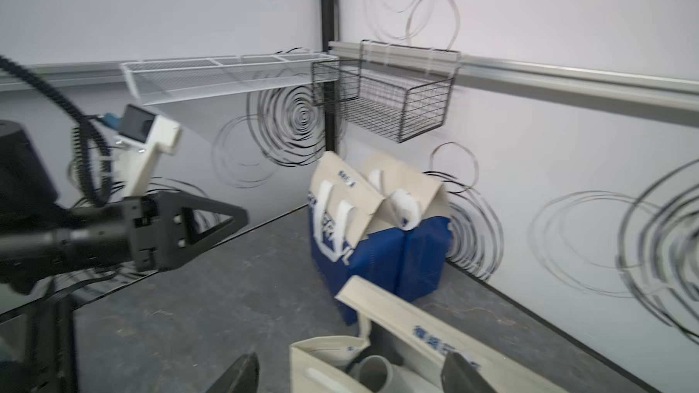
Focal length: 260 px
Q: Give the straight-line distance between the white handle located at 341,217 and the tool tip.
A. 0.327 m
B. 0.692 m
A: A
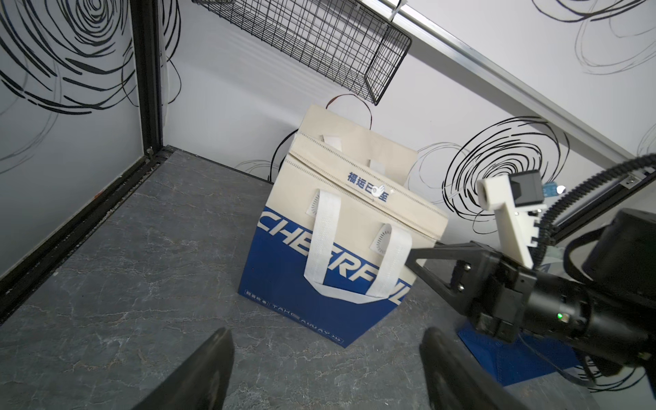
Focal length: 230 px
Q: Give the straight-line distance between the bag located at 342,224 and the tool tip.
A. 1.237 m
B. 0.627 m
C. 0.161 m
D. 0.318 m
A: C
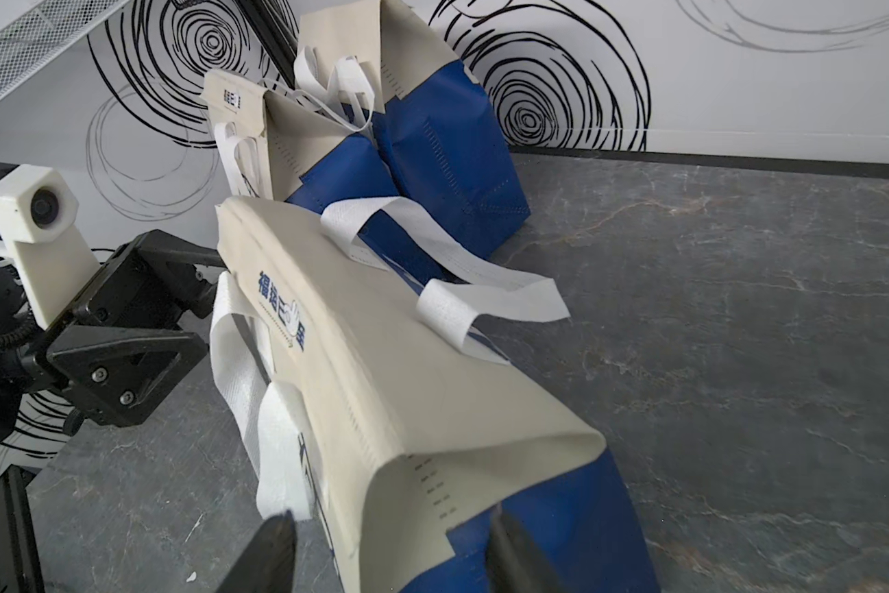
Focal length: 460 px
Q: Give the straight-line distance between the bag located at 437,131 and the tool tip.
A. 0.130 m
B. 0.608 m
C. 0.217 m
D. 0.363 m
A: D
